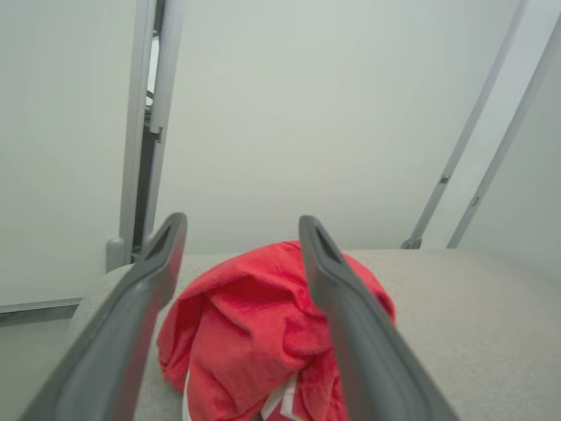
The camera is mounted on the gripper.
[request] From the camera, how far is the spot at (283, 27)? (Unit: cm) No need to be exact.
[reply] 60 cm
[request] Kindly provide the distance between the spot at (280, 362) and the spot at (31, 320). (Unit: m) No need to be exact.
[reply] 0.77 m
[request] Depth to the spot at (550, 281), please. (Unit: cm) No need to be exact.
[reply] 78 cm
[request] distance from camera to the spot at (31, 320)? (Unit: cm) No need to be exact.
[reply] 61 cm
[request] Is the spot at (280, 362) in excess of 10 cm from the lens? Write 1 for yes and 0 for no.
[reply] 1
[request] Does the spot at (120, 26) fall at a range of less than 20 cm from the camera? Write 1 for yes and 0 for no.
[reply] 0
